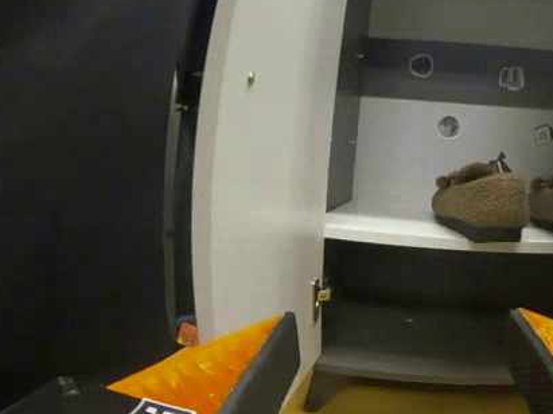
Input: Out of the spot at pixel (264, 180) and the spot at pixel (493, 129), which is closer in? Answer in a sentence.
Output: Pretty sure it's the spot at pixel (264, 180).
Input: Out of the spot at pixel (101, 78) and the spot at pixel (509, 50), which is closer in? Answer in a sentence.
Output: Pretty sure it's the spot at pixel (509, 50).
Input: Out of the spot at pixel (421, 278) and the spot at pixel (315, 256), which is closer in? Answer in a sentence.
Output: Pretty sure it's the spot at pixel (315, 256).
